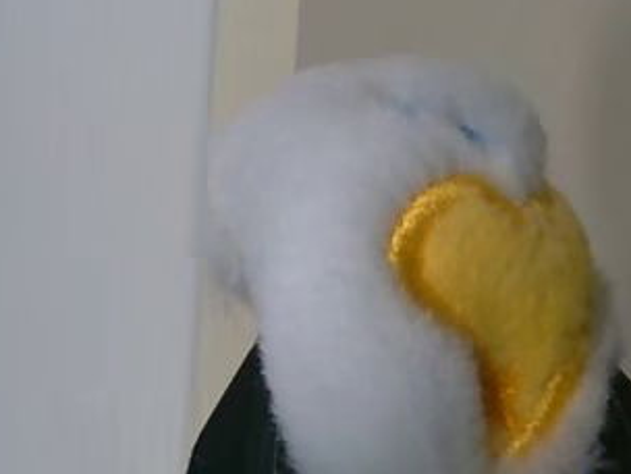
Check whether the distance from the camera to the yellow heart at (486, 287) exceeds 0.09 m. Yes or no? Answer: No.
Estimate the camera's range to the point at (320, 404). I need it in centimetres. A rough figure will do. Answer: Approximately 6 cm.
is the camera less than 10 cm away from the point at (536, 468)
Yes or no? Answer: Yes.
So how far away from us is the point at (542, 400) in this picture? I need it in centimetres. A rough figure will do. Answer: Approximately 6 cm.
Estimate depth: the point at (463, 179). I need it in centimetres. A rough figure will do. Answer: Approximately 7 cm.
